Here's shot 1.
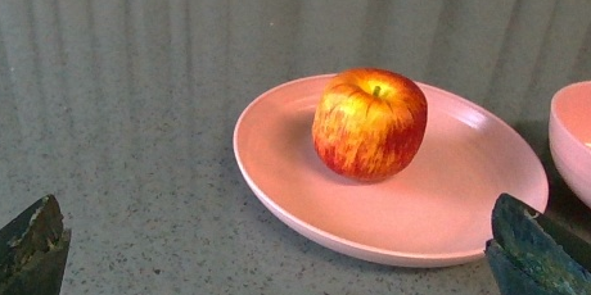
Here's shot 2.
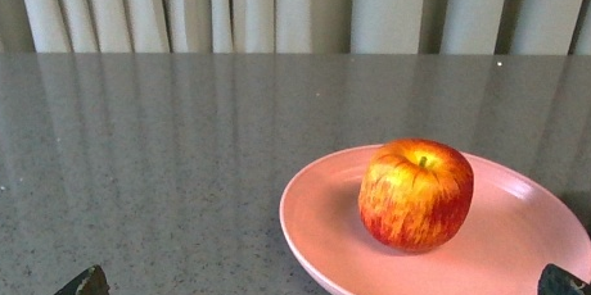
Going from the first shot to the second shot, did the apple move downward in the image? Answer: yes
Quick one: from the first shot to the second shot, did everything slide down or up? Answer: down
